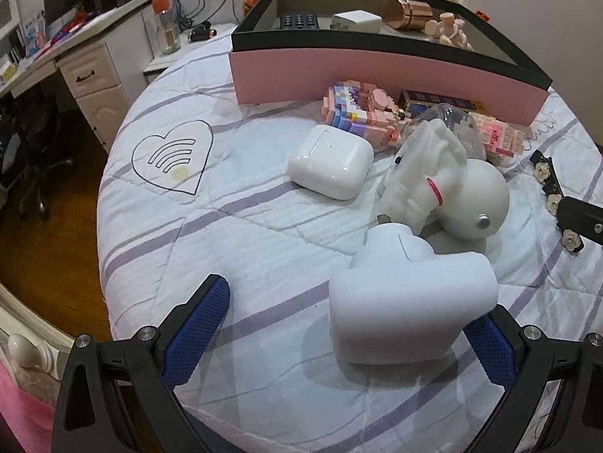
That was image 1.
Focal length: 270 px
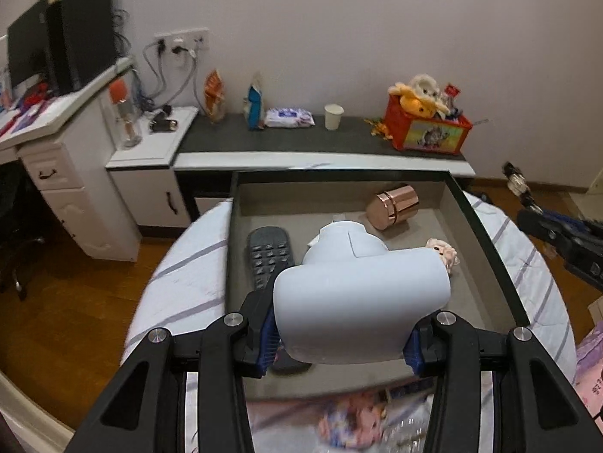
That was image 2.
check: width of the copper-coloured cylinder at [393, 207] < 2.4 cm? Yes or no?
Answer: no
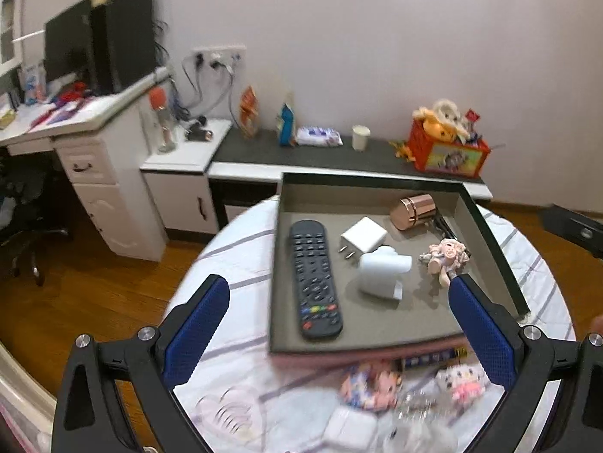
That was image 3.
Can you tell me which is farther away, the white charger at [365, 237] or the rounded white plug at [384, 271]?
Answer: the white charger
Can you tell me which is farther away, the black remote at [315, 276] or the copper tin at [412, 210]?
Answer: the copper tin
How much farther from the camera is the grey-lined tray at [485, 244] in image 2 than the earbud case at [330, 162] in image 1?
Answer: 13.5 cm
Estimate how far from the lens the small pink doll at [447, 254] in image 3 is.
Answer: 27.7 cm
